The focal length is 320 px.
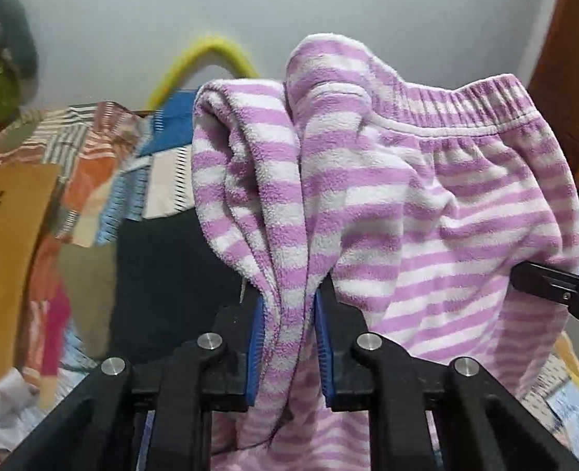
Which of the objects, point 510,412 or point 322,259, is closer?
point 510,412

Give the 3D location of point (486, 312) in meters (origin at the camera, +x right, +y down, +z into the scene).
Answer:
(0.121, 0.051, 0.167)

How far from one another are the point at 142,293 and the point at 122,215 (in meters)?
0.228

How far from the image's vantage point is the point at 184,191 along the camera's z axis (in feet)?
1.690

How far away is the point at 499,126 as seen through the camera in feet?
0.485

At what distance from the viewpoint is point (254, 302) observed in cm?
10.3

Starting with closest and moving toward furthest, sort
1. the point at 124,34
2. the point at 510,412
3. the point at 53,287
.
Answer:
1. the point at 510,412
2. the point at 53,287
3. the point at 124,34

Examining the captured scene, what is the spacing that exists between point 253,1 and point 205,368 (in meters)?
1.451

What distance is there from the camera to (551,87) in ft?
4.947

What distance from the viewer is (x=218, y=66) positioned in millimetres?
1270

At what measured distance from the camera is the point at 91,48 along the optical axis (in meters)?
1.029

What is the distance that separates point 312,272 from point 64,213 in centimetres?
71.2

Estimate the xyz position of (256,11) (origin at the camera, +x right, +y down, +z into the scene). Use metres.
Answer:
(-0.147, -0.963, 1.127)

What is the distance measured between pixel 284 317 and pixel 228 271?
273 mm

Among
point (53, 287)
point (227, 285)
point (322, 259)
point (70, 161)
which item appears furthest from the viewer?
point (70, 161)

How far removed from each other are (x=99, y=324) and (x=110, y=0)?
52.44 inches

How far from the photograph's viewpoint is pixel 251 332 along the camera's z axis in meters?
0.089

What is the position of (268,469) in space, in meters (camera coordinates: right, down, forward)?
(-0.011, 0.125, 0.136)

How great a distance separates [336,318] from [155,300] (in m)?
0.283

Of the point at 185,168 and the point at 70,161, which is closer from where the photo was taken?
the point at 185,168

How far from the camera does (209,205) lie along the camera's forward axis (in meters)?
0.120

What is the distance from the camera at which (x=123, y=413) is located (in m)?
0.060
